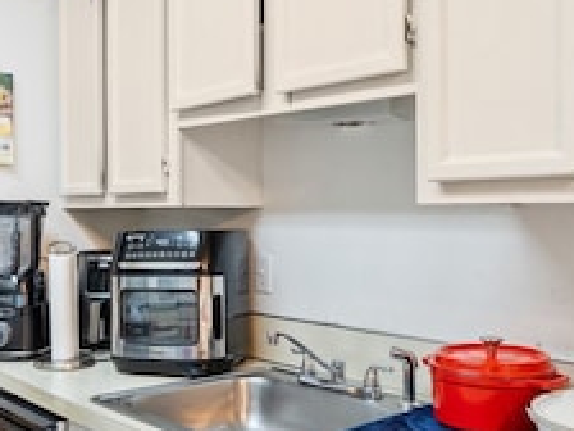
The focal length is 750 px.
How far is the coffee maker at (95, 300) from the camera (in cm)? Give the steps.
Edges: (95, 249), (95, 351)
Actual size ≈ 32.0 cm
Size in the image = 351 - 249 = 102 px
Distance from the camera = focal length × actual size / size in the image = 750 × 32.0 / 102 = 235.3 cm
